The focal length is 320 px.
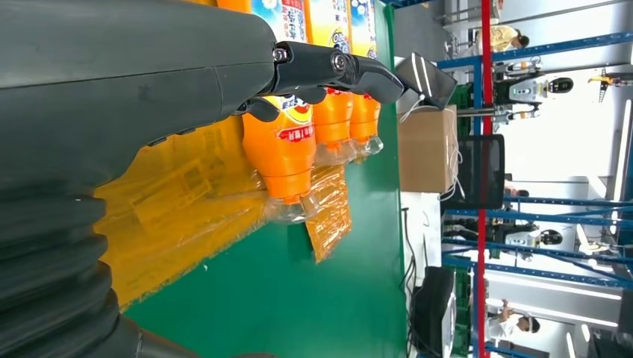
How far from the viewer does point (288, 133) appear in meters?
0.309
